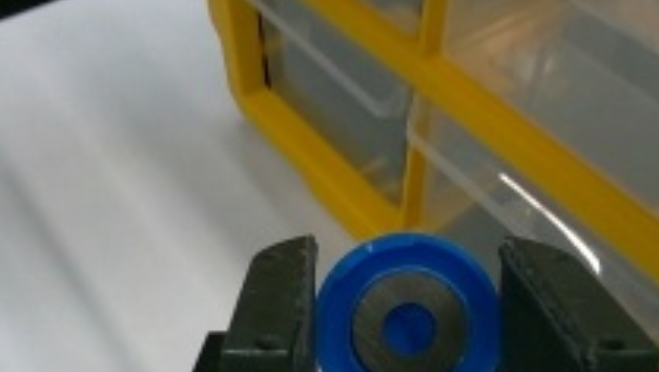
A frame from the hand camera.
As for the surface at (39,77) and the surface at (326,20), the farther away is the surface at (39,77).
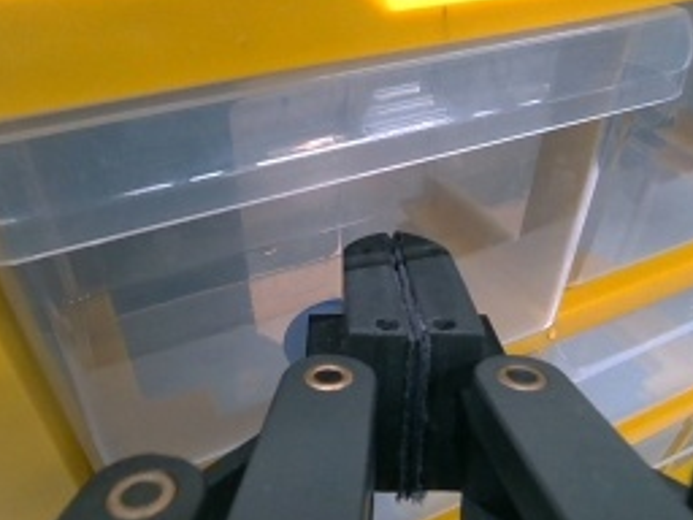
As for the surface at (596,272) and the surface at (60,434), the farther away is the surface at (596,272).
